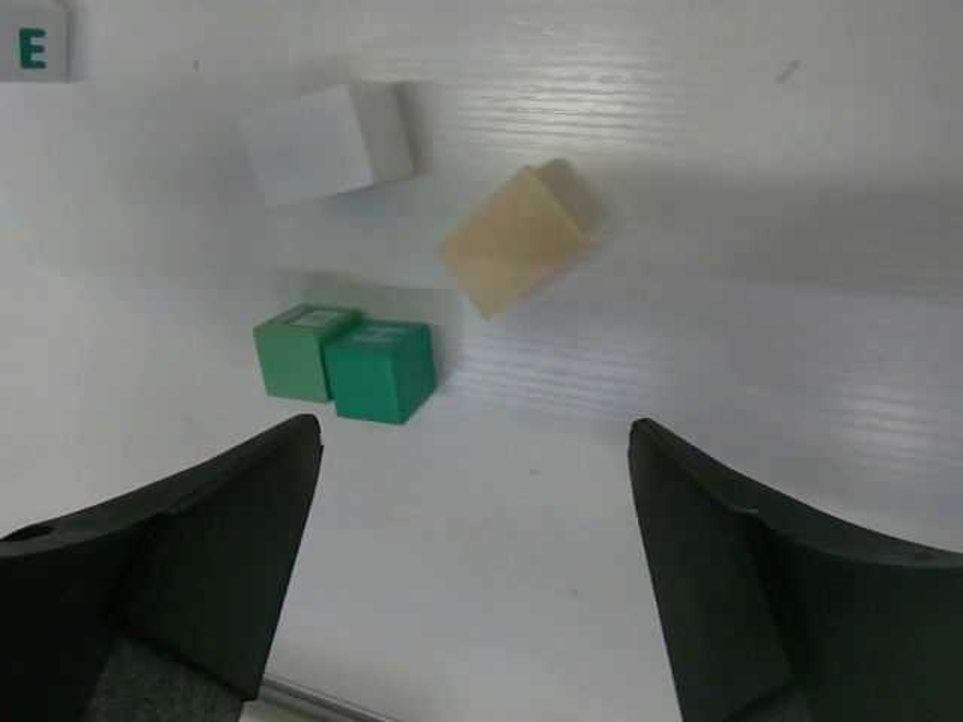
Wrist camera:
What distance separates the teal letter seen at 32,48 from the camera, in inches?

roughly 8.8 in

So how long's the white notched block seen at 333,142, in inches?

roughly 2.0 in

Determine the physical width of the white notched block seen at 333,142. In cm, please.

roughly 2.9 cm

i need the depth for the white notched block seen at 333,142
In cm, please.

roughly 18.0 cm

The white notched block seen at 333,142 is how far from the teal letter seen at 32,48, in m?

roughly 0.145 m

